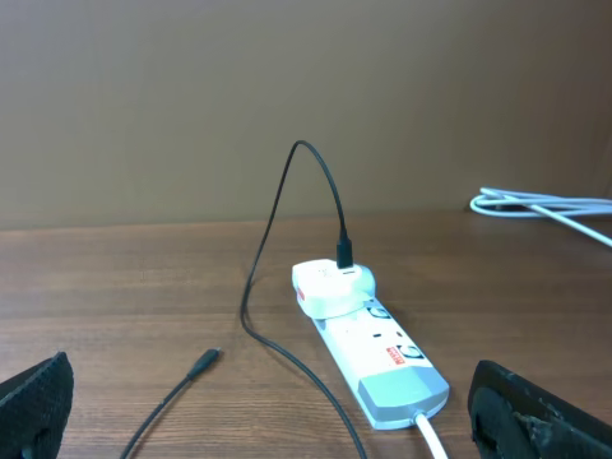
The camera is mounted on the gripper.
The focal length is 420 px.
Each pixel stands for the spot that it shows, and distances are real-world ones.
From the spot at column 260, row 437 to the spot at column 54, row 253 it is 41.8 cm.
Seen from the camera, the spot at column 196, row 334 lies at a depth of 38.8 cm.
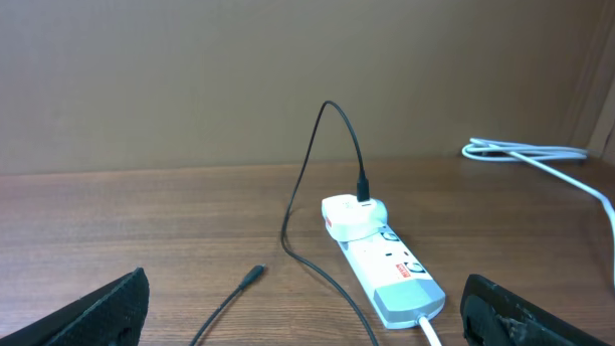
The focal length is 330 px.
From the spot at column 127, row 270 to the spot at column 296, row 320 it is 21.5 cm.
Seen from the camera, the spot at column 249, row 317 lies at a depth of 31.1 cm.
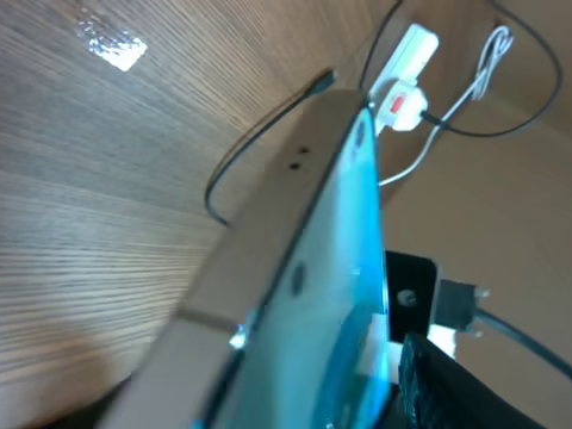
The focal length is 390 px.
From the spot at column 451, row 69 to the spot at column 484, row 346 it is 55.0 cm.
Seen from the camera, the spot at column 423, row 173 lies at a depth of 85.8 cm.
